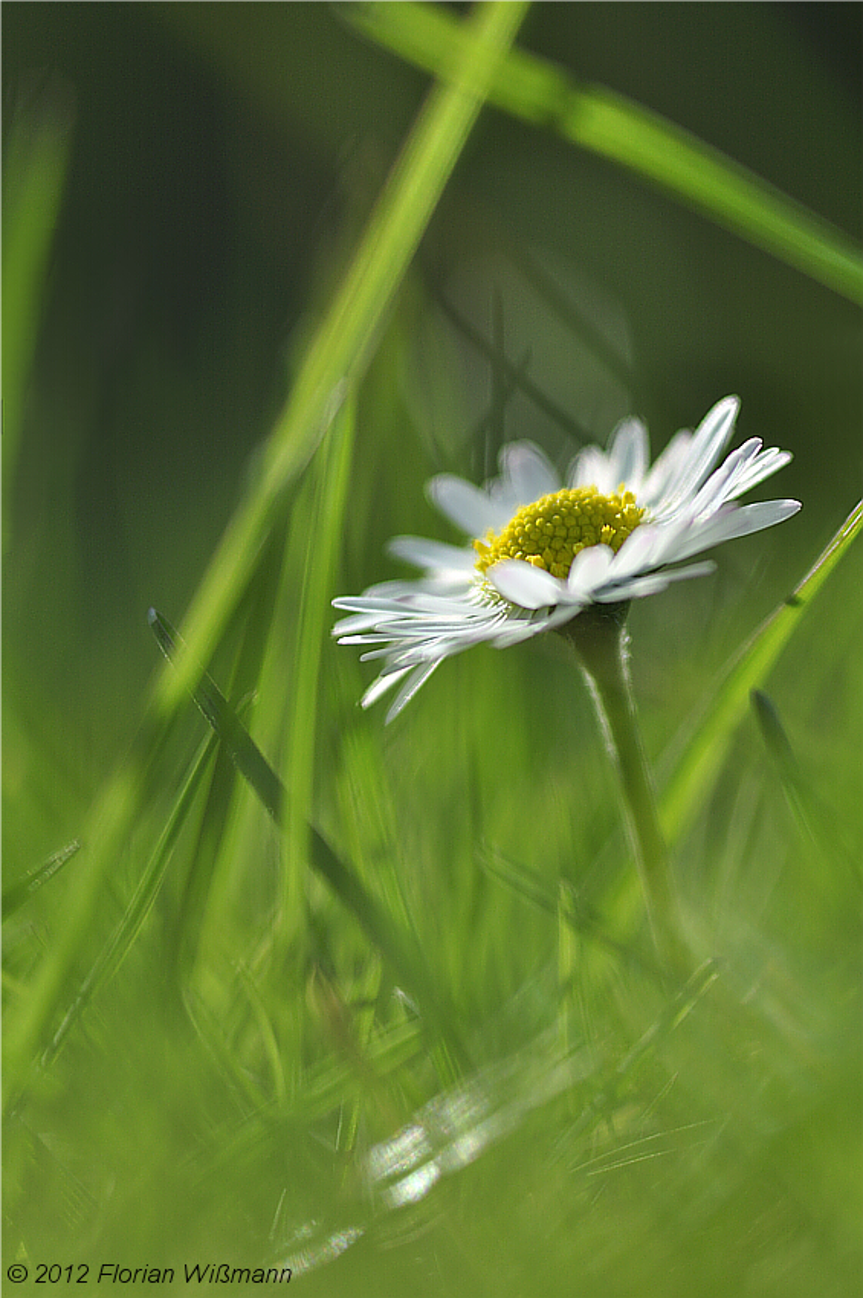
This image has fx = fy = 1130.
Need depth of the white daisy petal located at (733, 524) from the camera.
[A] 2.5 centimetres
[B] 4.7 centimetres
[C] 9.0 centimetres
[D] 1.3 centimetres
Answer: [B] 4.7 centimetres
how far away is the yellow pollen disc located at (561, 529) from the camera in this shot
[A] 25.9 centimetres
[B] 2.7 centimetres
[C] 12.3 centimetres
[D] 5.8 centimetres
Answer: [D] 5.8 centimetres
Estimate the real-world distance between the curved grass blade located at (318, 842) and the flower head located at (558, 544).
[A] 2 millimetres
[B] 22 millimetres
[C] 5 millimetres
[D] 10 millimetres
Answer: [B] 22 millimetres
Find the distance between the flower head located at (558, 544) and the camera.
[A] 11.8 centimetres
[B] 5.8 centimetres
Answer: [B] 5.8 centimetres
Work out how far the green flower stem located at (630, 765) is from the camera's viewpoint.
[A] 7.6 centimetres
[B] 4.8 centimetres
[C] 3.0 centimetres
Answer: [B] 4.8 centimetres
